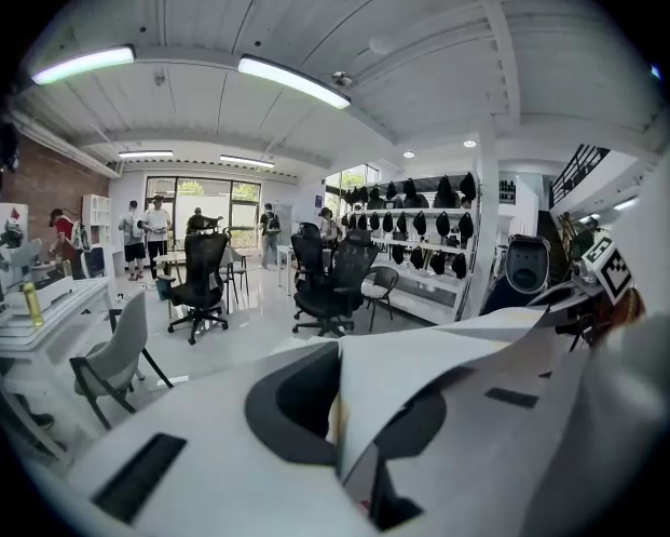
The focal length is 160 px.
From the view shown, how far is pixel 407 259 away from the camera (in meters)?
2.051

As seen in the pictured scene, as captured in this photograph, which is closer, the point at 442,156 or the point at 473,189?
the point at 473,189

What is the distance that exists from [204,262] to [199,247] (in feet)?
0.514

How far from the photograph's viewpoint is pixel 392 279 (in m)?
1.943

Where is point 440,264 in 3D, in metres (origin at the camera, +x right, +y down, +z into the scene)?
(1.147, -0.042, 1.583)

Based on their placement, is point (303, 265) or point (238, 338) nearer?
point (238, 338)

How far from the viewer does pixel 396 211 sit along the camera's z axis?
1.979 meters

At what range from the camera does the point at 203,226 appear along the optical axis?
3.850ft

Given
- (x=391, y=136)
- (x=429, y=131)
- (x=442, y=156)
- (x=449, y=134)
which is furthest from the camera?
(x=442, y=156)

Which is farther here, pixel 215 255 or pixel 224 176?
pixel 224 176

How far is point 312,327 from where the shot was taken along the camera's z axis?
176.5cm

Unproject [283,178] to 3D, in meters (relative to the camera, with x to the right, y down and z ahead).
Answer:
(-1.551, -2.668, 4.354)

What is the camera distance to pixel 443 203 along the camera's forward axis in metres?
1.542

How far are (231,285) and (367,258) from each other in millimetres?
2517

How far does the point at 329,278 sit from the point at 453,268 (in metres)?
1.348

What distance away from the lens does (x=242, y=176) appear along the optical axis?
3686 millimetres

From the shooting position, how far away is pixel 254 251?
14.490 ft

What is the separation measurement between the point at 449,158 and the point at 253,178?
21.752 feet

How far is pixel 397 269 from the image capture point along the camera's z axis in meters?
2.054

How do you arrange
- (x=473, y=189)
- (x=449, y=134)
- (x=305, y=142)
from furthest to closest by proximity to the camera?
(x=305, y=142), (x=449, y=134), (x=473, y=189)

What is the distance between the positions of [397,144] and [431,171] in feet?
13.936

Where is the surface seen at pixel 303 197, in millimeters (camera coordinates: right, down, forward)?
(-1003, -2273, 4880)

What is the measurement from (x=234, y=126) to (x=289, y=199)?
270.8 cm
